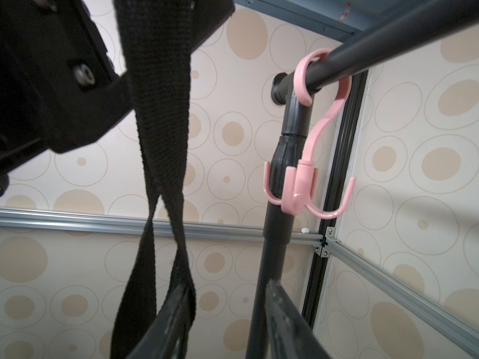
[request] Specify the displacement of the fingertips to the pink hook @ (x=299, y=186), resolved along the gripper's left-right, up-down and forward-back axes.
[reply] right 0.054 m, then up 0.014 m, then forward 0.073 m
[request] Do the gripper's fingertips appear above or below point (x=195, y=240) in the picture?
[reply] below
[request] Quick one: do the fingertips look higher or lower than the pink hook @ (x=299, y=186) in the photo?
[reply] lower
